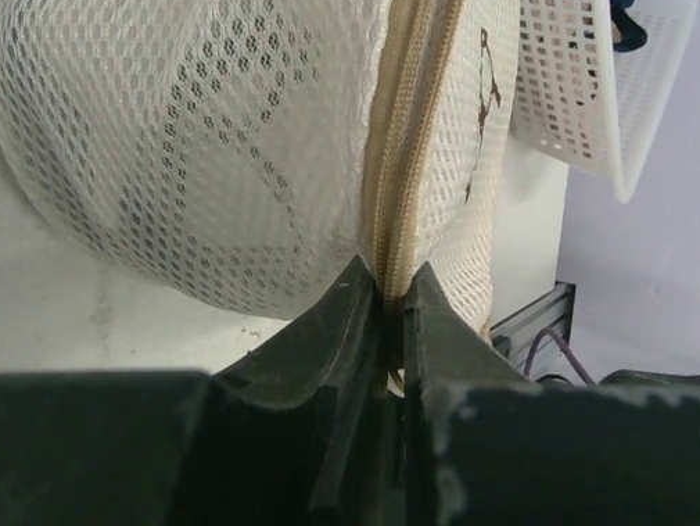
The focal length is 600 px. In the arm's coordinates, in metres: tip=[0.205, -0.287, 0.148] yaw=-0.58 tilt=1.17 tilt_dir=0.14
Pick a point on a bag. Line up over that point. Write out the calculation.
Bag: at (252, 18)
Spot straight below the gripper: (78, 201)
Offset right in the picture ~ -0.015 m (measured parallel to the ground, though from here the point appears right of the landing spot)
Offset up in the picture ~ 0.059 m
Picture right, in the arm's axes = (cos(yaw), sin(yaw)) = (cos(-0.58), sin(-0.58)) = (0.836, -0.548)
Picture up, in the arm's axes = (-sin(yaw), cos(yaw)) = (0.548, 0.836)
Move = offset right * picture right + offset up * picture up = -0.015 * (0.836, -0.548) + 0.059 * (0.548, 0.836) = (0.020, 0.058) m
Goal = tip + move = (0.205, -0.287) + (0.020, 0.058) = (0.225, -0.229) m
Distance to move = sqrt(0.020**2 + 0.058**2) = 0.061 m
Lined up before moving (within 0.02 m)? 0.061 >= 0.02, so no
